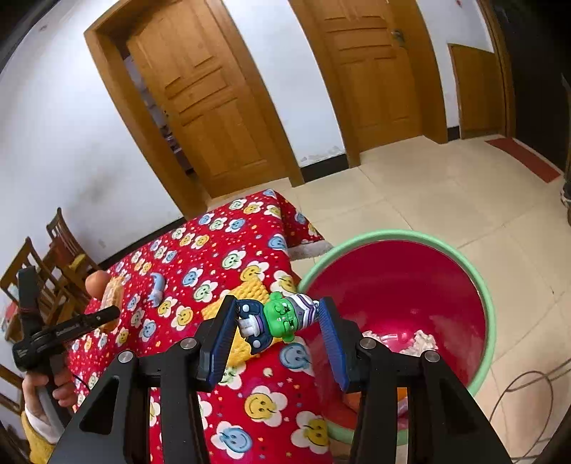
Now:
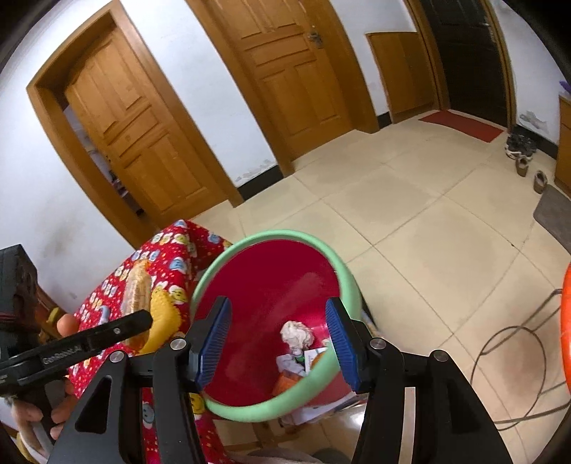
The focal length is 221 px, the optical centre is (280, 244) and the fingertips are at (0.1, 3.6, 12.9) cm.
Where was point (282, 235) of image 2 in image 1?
[414, 237]
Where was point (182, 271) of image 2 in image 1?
[286, 252]
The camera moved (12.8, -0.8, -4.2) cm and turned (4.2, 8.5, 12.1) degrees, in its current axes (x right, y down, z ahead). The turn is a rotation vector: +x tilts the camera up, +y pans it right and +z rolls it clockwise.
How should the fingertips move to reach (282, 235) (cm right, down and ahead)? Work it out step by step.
Same point in image 1: (414, 237)
Lens distortion: too large to triangulate
Depth: about 29.3 cm
Right of the camera = (x - centre x) * depth / focal length = (282 - 280) * 29.3 / 221 = 0.3 cm
Down from the camera = (y - centre y) * depth / focal length = (235 - 244) * 29.3 / 221 = -1.2 cm
From the fingertips = (right, down, depth) - fingertips = (0.3, -1.2, 29.3) - (0.1, 3.6, 12.9) = (0.2, -4.8, 16.4) cm
Would closing now pinch that exact spot? no
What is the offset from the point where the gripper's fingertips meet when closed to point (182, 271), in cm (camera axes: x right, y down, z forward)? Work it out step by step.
Same point in image 1: (286, 252)
Lens distortion: too large to triangulate
Depth: about 33.0 cm
Right of the camera: about -15.8 cm
Down from the camera: about 4.4 cm
From the fingertips = (right, down, depth) - fingertips = (-15.8, 4.4, 33.0) - (0.1, 3.6, 12.9) = (-15.9, 0.8, 20.1) cm
Would closing now pinch that exact spot? no
